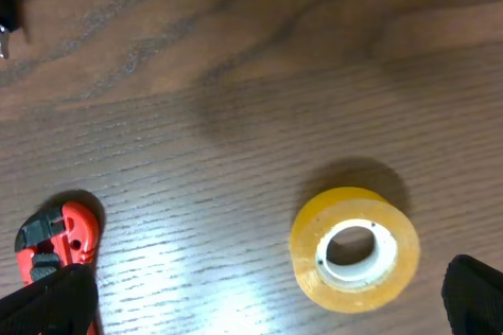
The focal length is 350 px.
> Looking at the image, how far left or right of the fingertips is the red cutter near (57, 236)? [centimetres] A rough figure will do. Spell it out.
Left: nine centimetres.
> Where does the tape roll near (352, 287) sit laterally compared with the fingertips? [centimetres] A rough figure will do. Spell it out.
Right: four centimetres.
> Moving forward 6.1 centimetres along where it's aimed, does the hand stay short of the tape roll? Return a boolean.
False
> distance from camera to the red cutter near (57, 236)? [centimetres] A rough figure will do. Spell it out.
Sixteen centimetres.
